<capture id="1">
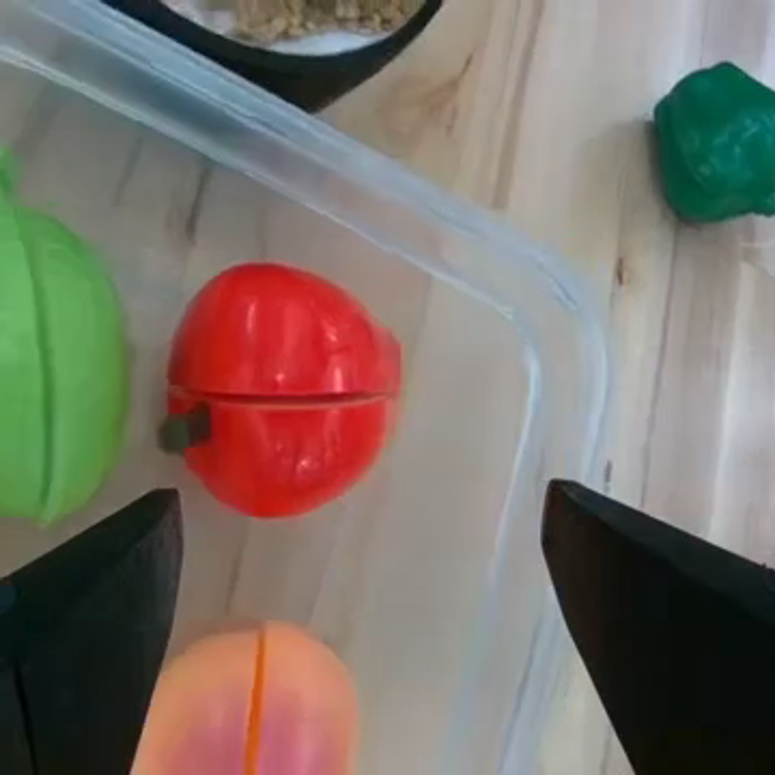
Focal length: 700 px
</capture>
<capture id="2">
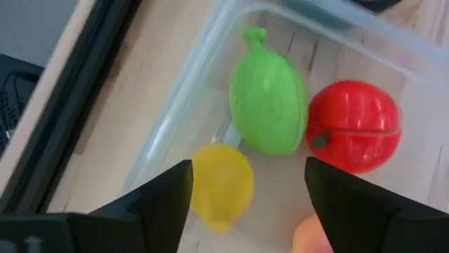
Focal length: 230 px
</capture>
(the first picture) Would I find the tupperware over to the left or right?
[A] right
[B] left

B

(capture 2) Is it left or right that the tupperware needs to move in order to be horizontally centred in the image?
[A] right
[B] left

B

